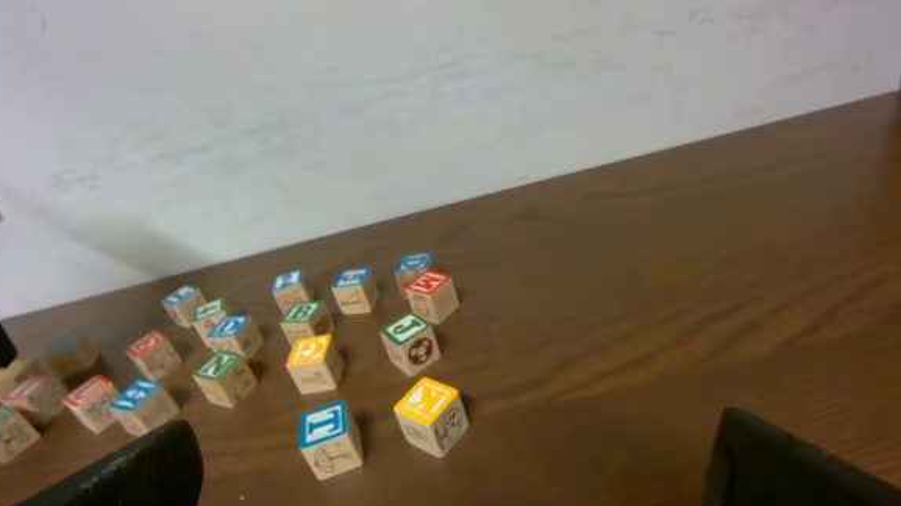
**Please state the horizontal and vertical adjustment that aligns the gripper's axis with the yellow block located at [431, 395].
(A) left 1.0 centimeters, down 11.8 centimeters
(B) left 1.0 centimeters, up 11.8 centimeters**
A

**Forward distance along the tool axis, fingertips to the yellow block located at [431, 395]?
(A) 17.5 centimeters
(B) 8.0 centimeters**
A

